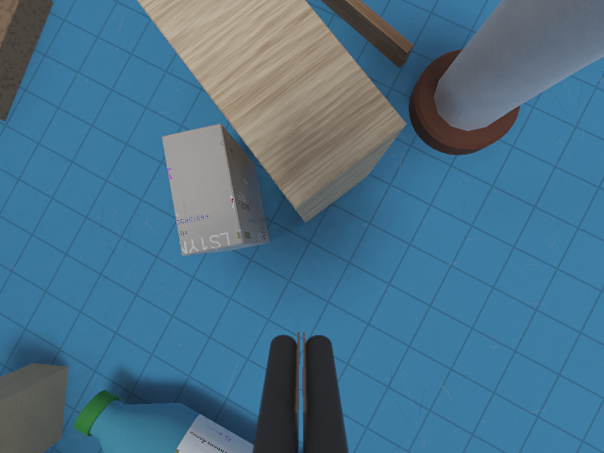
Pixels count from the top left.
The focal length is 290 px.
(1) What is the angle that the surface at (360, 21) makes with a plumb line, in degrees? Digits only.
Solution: 0
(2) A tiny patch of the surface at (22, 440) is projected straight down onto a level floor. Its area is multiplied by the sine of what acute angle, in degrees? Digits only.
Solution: 0
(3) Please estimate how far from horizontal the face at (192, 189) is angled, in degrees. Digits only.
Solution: 0
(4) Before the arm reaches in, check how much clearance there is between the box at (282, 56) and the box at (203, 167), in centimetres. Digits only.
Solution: 0.5
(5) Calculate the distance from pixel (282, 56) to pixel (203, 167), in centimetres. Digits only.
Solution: 7.8
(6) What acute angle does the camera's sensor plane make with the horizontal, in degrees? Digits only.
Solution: 4
